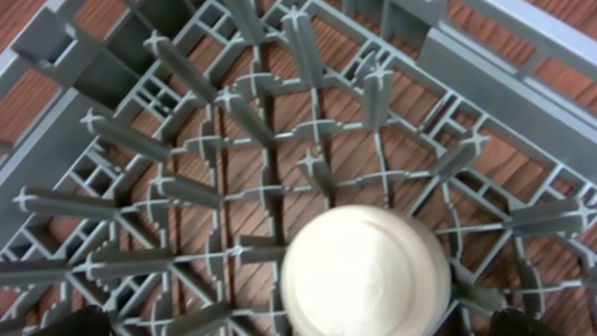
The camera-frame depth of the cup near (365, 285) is 5.2 inches.
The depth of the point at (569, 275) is 9.4 inches.
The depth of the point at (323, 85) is 11.0 inches.
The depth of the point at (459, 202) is 9.9 inches.
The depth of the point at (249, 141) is 10.9 inches.
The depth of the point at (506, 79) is 8.4 inches.
